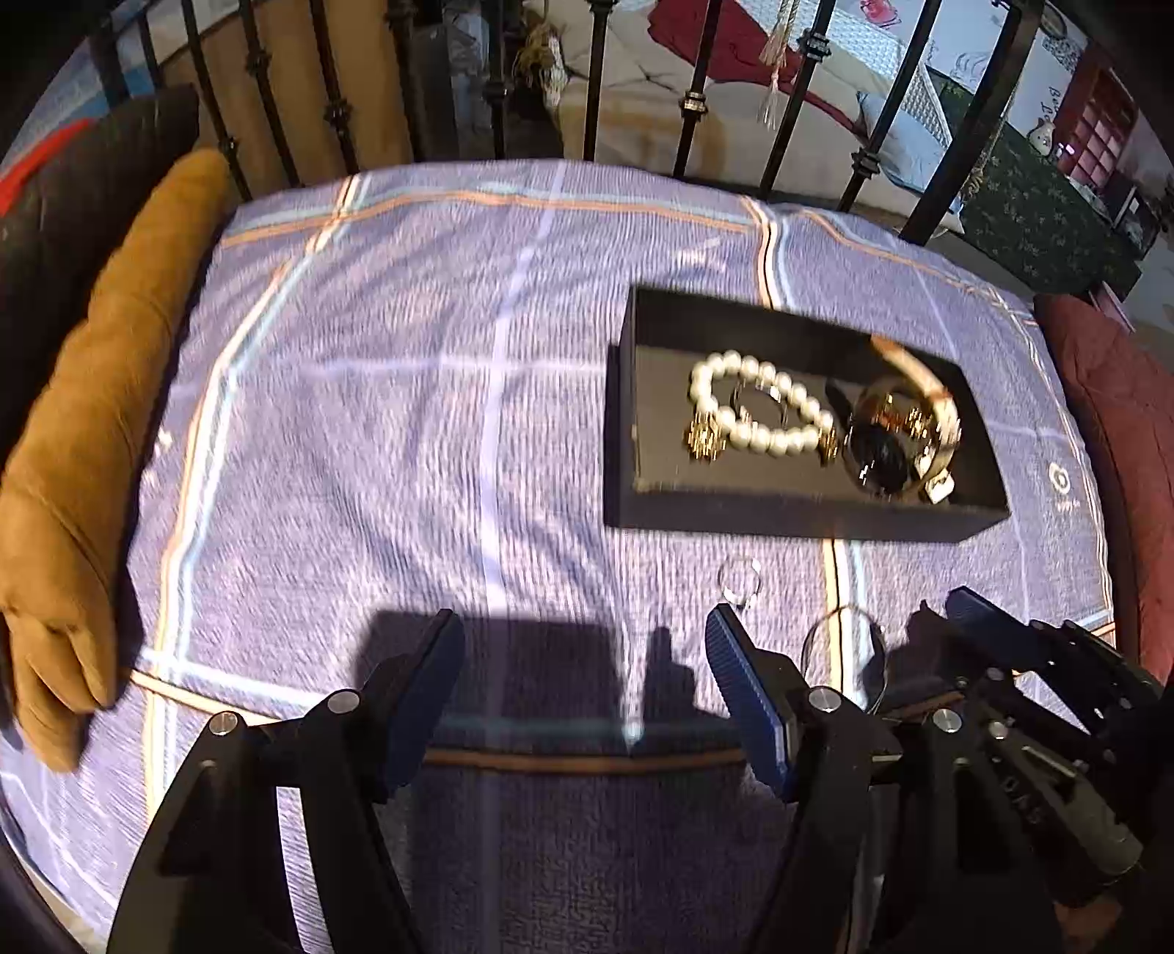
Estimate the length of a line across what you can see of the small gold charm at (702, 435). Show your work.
True size ≈ 2.1 cm
Endpoints: (695, 416), (712, 460)
Size in the image = √((712 − 695)² + (460 − 416)²) = 47 px
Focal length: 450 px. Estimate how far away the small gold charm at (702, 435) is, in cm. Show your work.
Depth = focal length × true size / size in the image = 450 × 2.1 / 47 = 20.1 cm
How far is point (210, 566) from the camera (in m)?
0.146
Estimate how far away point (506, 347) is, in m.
0.200
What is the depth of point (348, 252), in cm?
22.5
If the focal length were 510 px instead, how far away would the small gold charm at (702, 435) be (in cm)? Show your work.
Depth = focal length × true size / size in the image = 510 × 2.1 / 47 = 22.8 cm
